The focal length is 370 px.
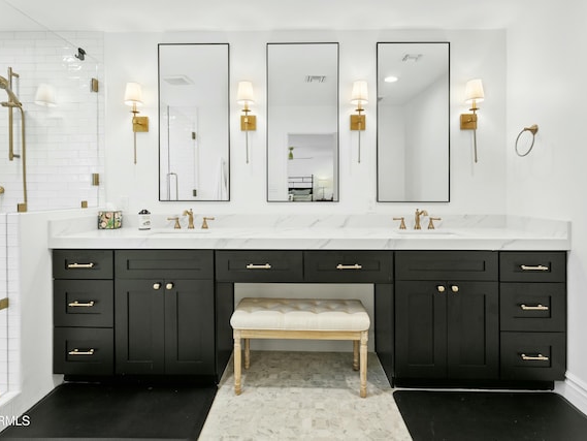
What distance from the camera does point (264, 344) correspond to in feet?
9.15

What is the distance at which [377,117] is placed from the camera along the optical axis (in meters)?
2.77

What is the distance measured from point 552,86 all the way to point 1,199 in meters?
3.31

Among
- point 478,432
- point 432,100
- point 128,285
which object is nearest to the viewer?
point 478,432

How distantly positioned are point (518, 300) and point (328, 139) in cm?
158

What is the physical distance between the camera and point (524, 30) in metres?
2.53

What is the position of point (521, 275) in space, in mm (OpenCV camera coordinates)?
(1270, 305, 2111)

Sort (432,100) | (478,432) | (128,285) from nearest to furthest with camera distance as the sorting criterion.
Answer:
(478,432), (128,285), (432,100)

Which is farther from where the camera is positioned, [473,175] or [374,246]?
[473,175]

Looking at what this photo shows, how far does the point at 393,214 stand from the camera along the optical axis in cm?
279

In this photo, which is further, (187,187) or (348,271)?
(187,187)

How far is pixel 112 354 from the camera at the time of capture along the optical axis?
2162mm

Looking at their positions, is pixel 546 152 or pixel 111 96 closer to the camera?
pixel 546 152

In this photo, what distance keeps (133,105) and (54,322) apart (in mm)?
1573

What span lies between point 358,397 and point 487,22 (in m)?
2.65

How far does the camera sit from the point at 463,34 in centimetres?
277

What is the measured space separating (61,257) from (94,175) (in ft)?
2.75

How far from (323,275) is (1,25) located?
8.38ft

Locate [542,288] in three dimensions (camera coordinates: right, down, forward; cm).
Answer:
(138, 38, 211)

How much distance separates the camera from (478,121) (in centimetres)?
278

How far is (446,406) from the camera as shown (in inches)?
79.9

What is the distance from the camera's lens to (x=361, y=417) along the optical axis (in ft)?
6.31

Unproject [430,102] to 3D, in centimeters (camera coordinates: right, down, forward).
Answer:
(101, -86, 277)
